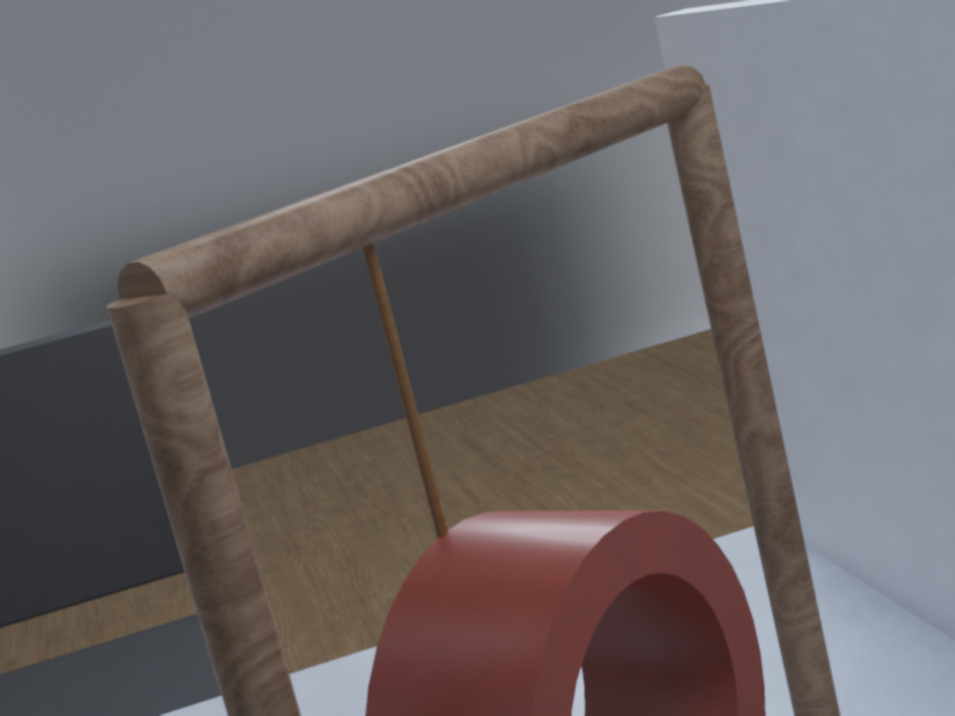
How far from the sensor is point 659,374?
14.931 ft

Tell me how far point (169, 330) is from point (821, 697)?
0.300 m

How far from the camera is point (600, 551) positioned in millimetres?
379

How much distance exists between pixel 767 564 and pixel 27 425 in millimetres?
1575

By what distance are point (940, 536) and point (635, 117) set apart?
37.8 cm

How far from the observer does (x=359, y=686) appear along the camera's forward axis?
91.1 centimetres

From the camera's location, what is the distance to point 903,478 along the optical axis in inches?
31.31

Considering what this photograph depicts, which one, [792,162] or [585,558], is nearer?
[585,558]

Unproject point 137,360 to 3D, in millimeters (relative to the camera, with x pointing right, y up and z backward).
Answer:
(-69, -1, -336)

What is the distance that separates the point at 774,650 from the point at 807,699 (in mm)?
286

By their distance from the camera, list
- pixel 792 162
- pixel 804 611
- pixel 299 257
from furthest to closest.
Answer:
pixel 792 162
pixel 804 611
pixel 299 257

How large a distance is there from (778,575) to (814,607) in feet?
0.057

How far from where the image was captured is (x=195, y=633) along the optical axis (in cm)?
200.7

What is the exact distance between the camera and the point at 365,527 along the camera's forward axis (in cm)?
382.8

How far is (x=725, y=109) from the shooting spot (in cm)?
88.5

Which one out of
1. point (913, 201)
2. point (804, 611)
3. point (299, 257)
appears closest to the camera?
point (299, 257)

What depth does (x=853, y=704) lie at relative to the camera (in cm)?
75.3

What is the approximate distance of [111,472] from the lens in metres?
2.011

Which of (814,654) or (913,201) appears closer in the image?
(814,654)

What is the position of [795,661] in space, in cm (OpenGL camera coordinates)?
(10.5, -10.1, -54.5)

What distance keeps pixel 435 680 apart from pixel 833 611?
0.525 meters

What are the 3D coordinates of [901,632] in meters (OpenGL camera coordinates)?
(0.210, -0.136, -0.813)
